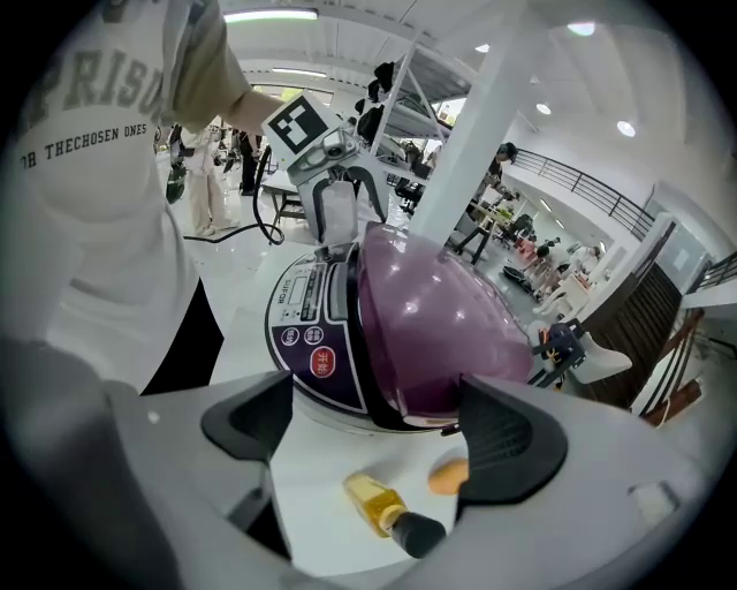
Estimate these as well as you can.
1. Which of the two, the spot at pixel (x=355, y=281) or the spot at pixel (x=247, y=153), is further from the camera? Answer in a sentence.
Between the spot at pixel (x=355, y=281) and the spot at pixel (x=247, y=153), the greater distance from the camera belongs to the spot at pixel (x=247, y=153).
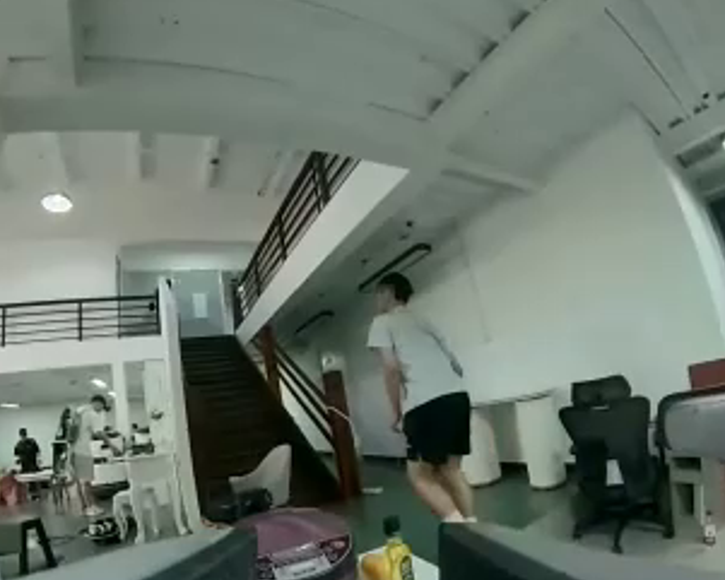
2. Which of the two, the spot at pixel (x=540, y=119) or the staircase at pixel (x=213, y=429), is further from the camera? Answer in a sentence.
Between the spot at pixel (x=540, y=119) and the staircase at pixel (x=213, y=429), the greater distance from the camera belongs to the staircase at pixel (x=213, y=429).
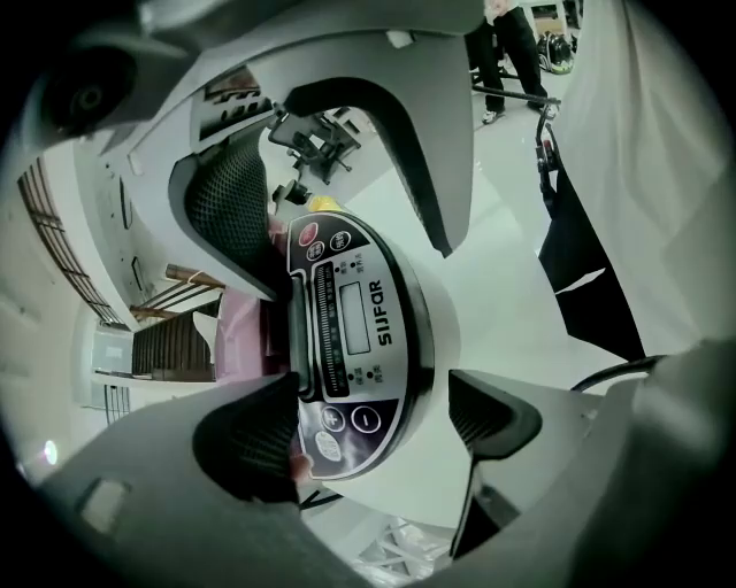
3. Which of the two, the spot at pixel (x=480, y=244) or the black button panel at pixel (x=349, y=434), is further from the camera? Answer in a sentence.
Between the spot at pixel (x=480, y=244) and the black button panel at pixel (x=349, y=434), the greater distance from the camera belongs to the spot at pixel (x=480, y=244).
